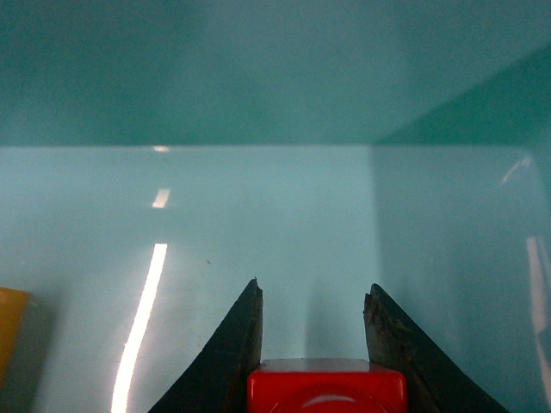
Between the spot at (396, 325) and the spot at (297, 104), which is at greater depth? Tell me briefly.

It's the spot at (297, 104).

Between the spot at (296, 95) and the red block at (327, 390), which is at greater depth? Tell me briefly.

It's the spot at (296, 95).

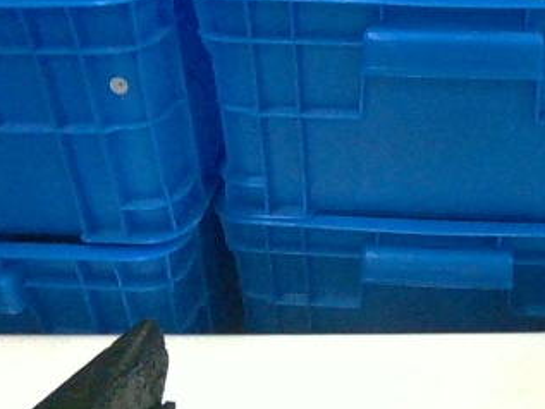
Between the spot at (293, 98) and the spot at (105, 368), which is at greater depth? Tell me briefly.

It's the spot at (293, 98).

